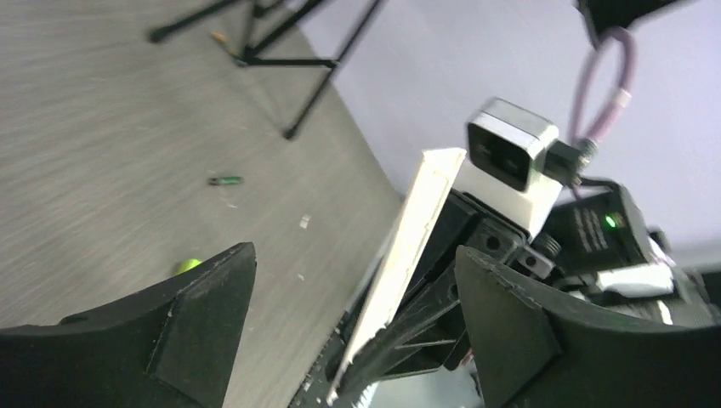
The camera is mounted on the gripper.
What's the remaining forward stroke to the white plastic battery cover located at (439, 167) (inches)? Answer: about 1.0 in
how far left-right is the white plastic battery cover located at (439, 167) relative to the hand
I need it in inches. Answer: right by 1.4 in
